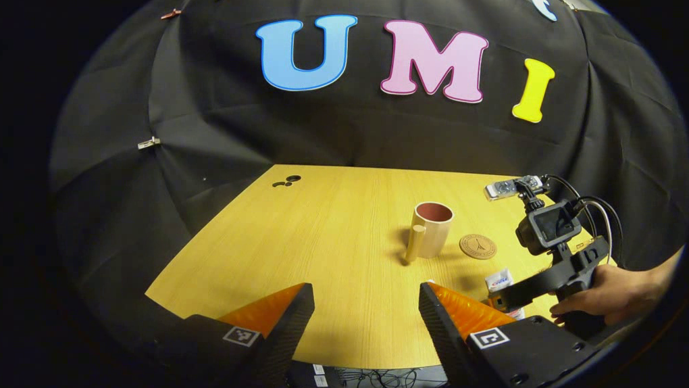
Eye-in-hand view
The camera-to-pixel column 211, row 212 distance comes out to 76 cm.
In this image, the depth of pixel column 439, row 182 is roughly 71 cm.
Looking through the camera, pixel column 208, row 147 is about 69 cm away.
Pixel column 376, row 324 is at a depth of 27 cm.
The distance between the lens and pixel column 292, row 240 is 46 cm.
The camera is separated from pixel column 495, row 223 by 48 cm.
